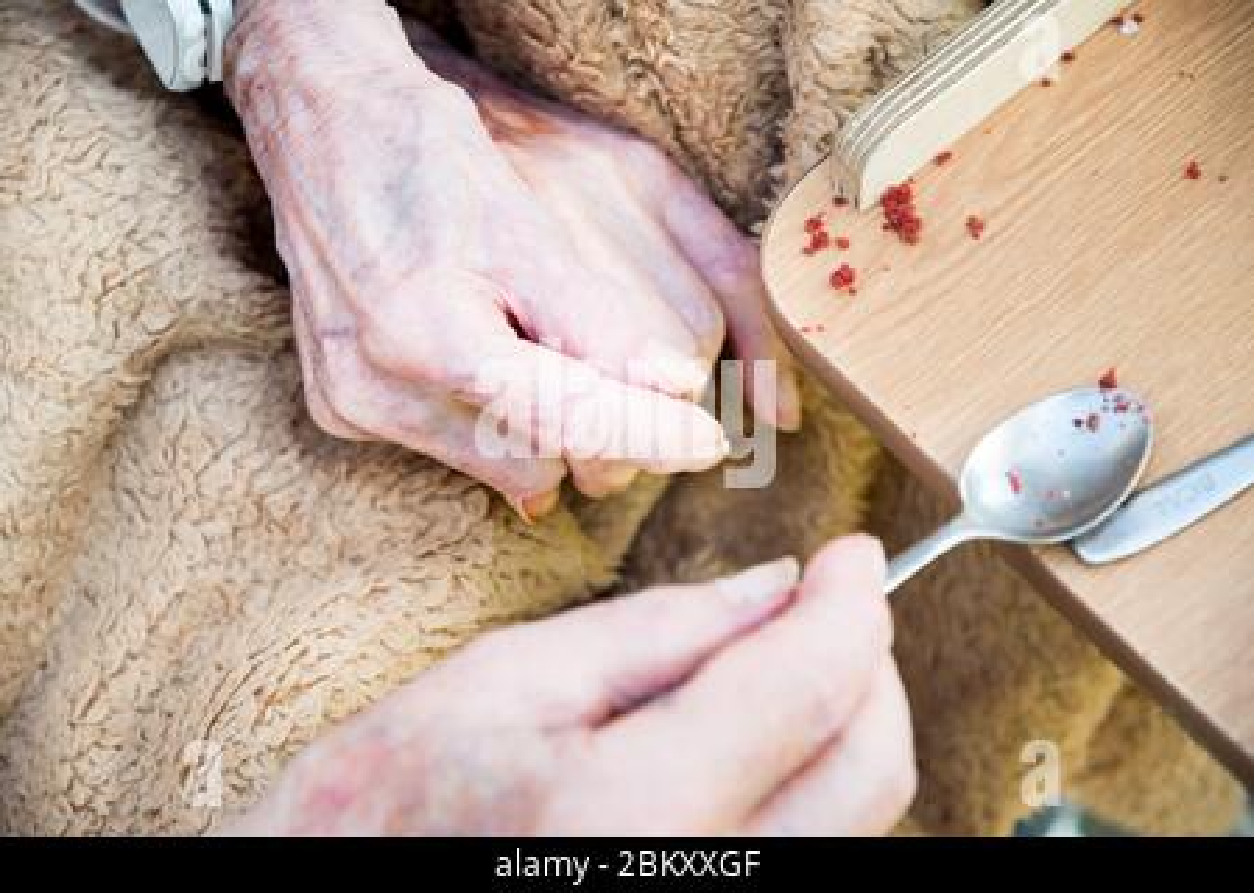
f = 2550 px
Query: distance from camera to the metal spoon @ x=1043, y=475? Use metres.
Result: 0.555
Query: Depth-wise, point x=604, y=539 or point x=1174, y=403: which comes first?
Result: point x=1174, y=403
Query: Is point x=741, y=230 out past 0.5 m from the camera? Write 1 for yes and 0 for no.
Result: 1
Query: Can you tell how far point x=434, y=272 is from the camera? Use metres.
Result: 0.599
